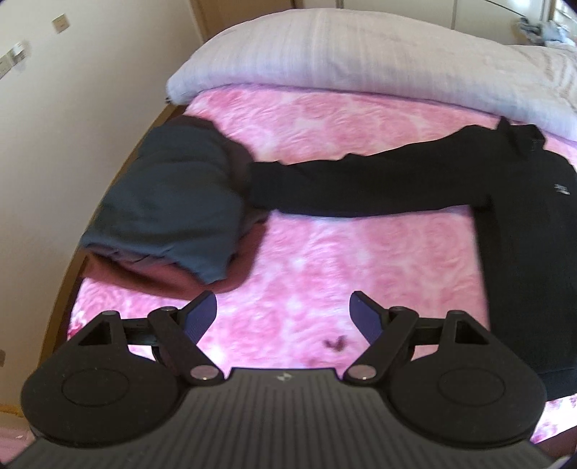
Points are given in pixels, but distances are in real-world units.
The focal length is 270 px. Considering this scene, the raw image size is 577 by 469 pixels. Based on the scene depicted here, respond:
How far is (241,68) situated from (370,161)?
460 mm

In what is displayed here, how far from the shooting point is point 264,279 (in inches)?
15.44

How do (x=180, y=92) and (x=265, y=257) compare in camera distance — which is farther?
(x=180, y=92)

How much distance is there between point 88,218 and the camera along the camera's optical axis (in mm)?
1257

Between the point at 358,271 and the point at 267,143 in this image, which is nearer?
the point at 358,271

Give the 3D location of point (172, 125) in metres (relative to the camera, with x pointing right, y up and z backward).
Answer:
(-0.264, 0.292, -0.615)

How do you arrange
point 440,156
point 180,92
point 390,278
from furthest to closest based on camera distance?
point 180,92, point 440,156, point 390,278

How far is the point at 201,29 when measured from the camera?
1705 mm

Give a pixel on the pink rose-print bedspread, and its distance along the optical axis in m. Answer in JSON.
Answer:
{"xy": [324, 259], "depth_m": 0.395}

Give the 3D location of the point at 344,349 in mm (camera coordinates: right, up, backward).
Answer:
(85, -138, -319)

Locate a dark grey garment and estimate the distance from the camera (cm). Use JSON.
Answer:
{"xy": [169, 202], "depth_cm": 43.6}

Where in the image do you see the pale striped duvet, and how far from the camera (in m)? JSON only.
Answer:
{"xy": [360, 54], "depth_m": 0.558}

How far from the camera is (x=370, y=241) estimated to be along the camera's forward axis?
402mm

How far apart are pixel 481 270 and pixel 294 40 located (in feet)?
2.323

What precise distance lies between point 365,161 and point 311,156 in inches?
4.38

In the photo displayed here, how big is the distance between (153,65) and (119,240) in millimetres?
1662

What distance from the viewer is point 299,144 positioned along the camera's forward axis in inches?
21.53

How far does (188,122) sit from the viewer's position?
615 mm

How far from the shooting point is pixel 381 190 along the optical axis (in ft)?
1.439

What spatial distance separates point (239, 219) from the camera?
41.2 centimetres
